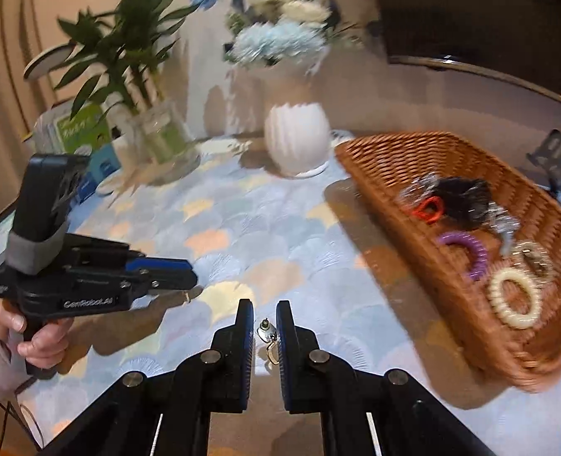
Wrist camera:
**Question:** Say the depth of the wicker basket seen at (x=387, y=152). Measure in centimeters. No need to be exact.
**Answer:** Close to 28 centimeters.

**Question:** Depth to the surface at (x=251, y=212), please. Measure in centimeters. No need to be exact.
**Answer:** 32 centimeters.

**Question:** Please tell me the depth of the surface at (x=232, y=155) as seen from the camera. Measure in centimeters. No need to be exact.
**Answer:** Estimated at 48 centimeters.

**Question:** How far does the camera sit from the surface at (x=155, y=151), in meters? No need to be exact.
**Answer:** 0.45 meters.

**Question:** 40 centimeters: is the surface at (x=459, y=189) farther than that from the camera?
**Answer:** No

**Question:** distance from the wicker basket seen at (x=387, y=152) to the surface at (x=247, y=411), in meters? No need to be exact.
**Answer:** It's about 0.30 meters.

